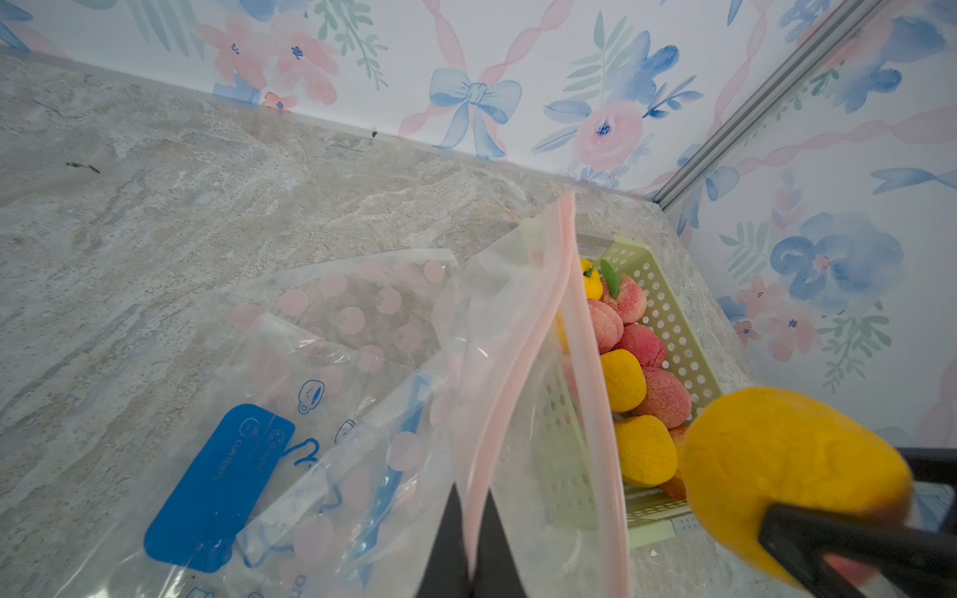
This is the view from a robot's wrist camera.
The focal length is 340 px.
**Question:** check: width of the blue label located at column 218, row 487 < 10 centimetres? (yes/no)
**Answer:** yes

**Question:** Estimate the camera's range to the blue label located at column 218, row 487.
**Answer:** It's roughly 22.3 centimetres from the lens.

